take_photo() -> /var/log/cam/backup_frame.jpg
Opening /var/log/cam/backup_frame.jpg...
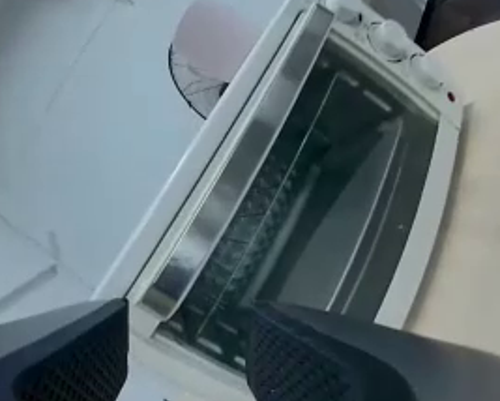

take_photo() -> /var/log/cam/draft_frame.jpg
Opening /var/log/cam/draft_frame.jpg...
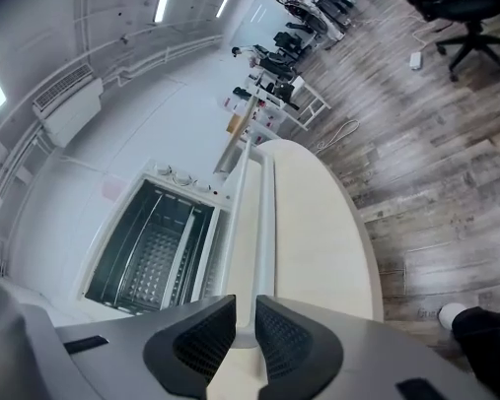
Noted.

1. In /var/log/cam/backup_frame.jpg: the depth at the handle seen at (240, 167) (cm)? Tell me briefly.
The handle seen at (240, 167) sits about 18.7 cm away.
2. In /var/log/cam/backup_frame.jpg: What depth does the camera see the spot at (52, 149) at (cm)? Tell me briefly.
Approximately 153.0 cm.
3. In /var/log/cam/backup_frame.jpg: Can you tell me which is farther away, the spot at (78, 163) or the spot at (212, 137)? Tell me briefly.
That's the spot at (78, 163).
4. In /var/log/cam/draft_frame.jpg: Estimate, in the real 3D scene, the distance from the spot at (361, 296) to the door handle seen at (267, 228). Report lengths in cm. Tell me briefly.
Looks like 11.5 cm.
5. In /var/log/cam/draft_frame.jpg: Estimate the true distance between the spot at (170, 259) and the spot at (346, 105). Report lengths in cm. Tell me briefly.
About 183.1 cm.
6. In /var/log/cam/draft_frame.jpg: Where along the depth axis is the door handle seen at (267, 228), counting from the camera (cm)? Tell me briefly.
Approximately 16.6 cm.
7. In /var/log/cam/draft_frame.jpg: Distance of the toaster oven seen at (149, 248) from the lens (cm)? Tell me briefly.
Estimated at 46.3 cm.
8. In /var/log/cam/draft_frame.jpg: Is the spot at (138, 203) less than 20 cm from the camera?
no
